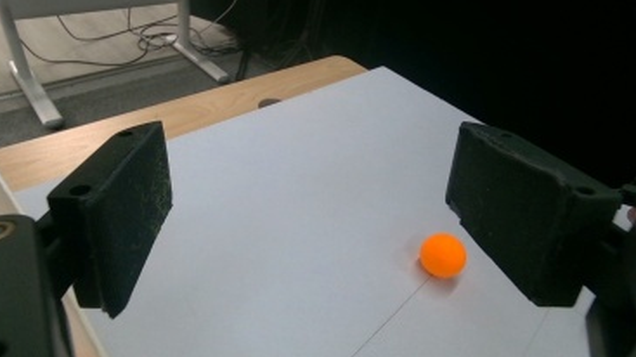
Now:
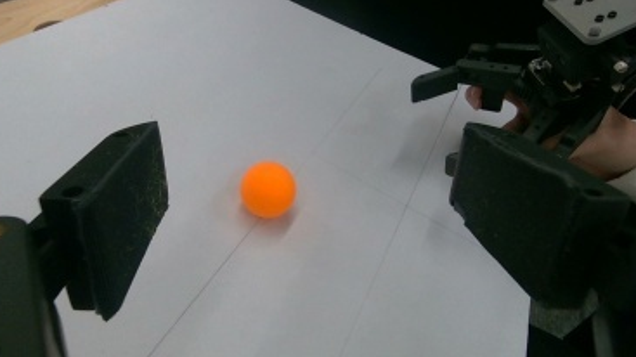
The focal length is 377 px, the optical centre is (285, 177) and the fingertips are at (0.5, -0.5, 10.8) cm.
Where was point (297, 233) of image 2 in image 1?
[463, 292]
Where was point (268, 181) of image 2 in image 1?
[444, 249]
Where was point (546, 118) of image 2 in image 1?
out of view
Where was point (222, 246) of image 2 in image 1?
[401, 291]
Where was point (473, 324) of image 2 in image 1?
out of view
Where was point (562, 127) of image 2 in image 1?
out of view
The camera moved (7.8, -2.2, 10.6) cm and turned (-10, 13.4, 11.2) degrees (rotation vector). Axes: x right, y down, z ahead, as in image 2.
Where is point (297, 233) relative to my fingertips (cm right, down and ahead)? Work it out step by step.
Same point in image 1: (463, 292)
Lens distortion: small
Without the rotation = (463, 292) rotated by (10, -13.4, -11.2) degrees = (372, 193)
Disparity in x = 372 - 297 = 75 px
Pixels from centre = 372 - 285 = 87 px
Depth = (focal length * move right - pixels from centre * move ahead) / disparity = (377 * 7.8 - 87 * 10.6) / 75 = (2940.6 - 922.2) / 75 = 2018.4 / 75 = 26.9 cm
Right of the camera = (x - centre x) * depth / focal length = (297 - 285) * 26.9 / 377 = 0.9 cm
Down from the camera = (y - centre y) * depth / focal length = (233 - 177) * 26.9 / 377 = 4.0 cm
From the fingertips = (right, down, depth) - fingertips = (0.9, 4.0, 26.9) - (0.5, -0.5, 10.8) = (0.4, 4.5, 16.1) cm
Is that point where the fingertips would close? no
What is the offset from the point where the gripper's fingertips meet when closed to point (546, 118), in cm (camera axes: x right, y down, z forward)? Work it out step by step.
Same point in image 1: out of view, so can't triangulate
Depth by eye ~ 27.1 cm
Right of the camera ~ 19.0 cm
Down from the camera ~ -4.2 cm
From the fingertips = (right, down, depth) - fingertips = (19.0, -4.2, 27.1) - (0.5, -0.5, 10.8) = (18.5, -3.7, 16.3) cm
Is that point where the fingertips would close? no
